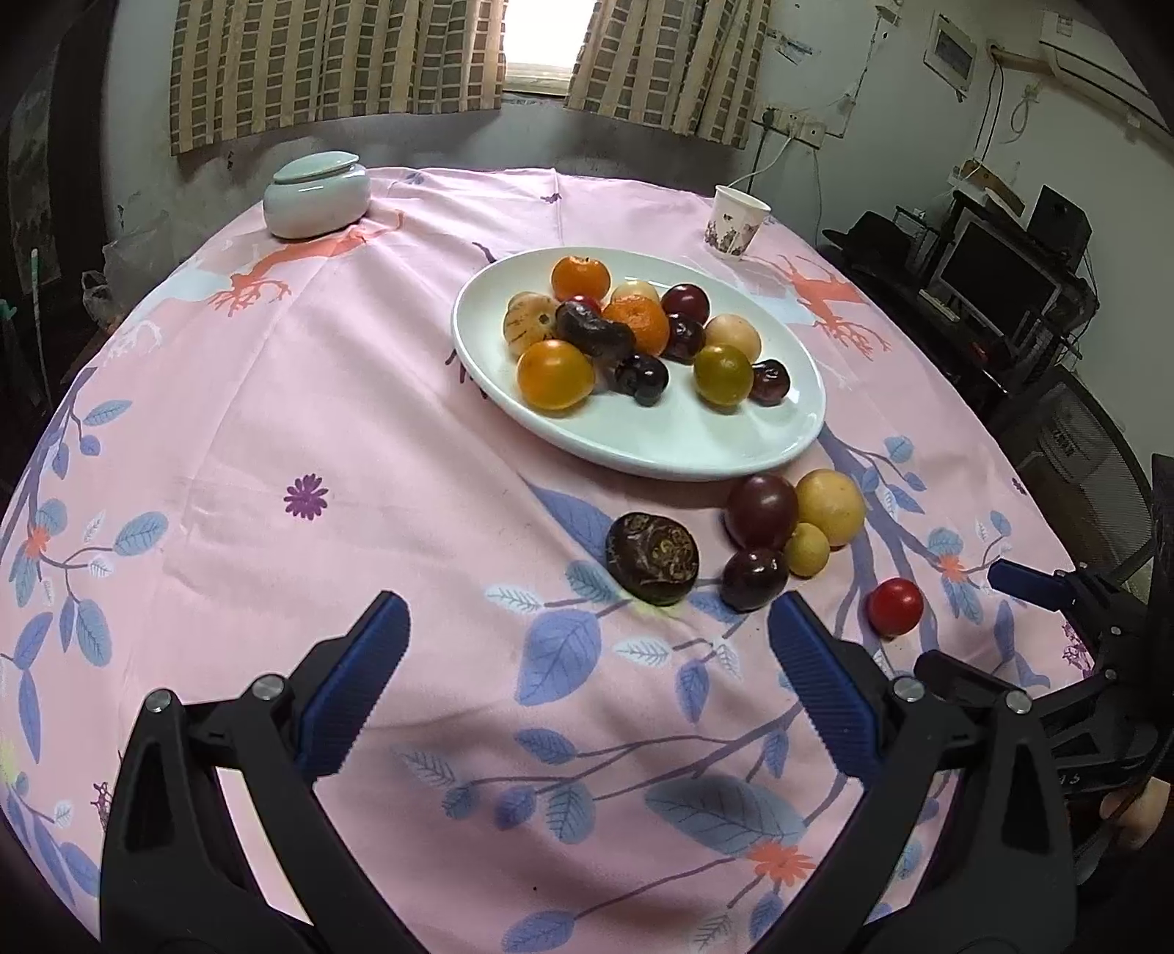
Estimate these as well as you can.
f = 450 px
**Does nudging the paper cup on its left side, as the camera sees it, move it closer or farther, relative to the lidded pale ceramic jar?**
Farther

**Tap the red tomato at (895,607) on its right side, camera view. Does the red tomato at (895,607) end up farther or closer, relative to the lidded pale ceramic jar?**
Closer

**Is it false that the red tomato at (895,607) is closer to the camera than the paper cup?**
No

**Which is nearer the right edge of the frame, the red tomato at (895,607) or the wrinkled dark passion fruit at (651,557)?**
The red tomato

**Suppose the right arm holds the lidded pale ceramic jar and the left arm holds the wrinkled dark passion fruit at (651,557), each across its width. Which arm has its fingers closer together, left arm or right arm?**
Left arm

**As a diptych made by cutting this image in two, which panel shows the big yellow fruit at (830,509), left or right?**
Right

